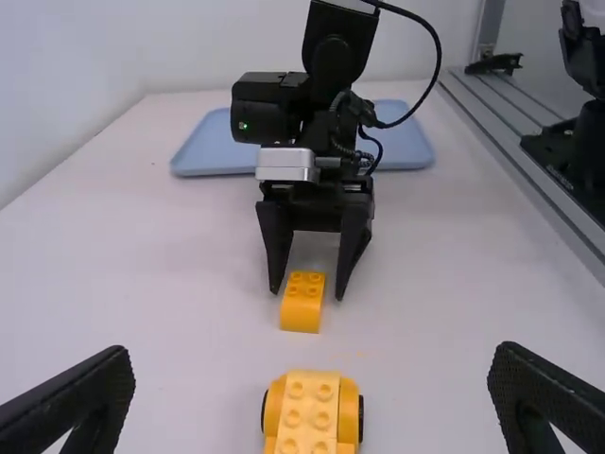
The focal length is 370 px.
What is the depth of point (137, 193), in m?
0.50
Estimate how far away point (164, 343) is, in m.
0.29
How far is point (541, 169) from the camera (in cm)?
42.9
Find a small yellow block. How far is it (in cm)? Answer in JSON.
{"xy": [301, 305], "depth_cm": 29.5}
